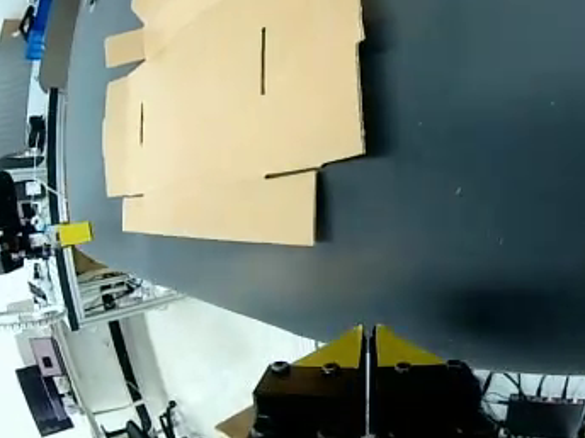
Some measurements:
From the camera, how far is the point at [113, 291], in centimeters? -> 247.1
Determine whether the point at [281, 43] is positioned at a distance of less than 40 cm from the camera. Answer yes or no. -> Yes
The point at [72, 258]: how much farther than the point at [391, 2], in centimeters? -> 110.6
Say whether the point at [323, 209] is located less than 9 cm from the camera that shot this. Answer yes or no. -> No
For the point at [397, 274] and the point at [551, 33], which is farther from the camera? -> point at [397, 274]
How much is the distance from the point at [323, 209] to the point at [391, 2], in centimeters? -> 10.8
